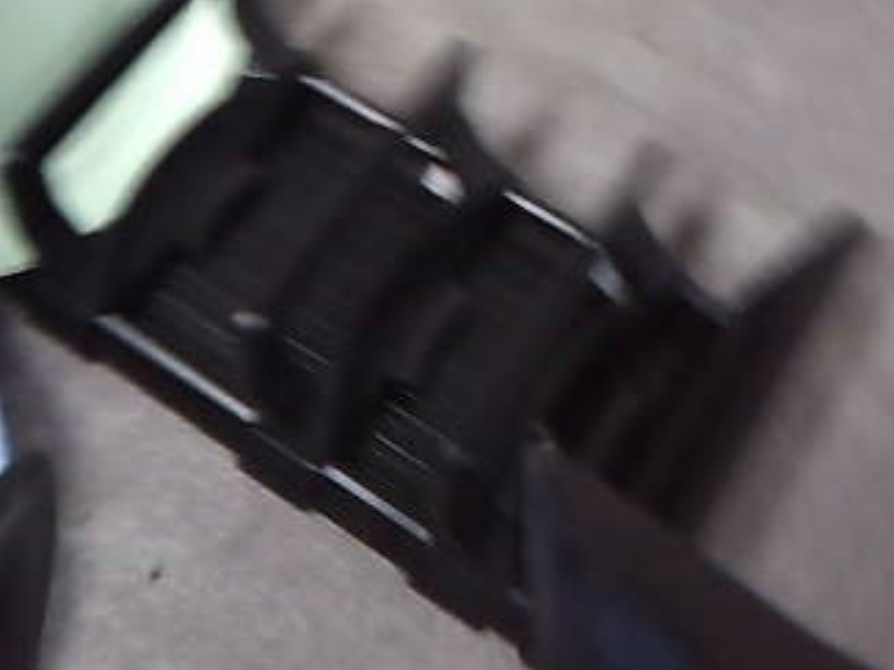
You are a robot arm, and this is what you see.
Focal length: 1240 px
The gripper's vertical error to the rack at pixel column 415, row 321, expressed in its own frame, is 4 inches down.
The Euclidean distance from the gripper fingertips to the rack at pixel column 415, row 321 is 9 inches.
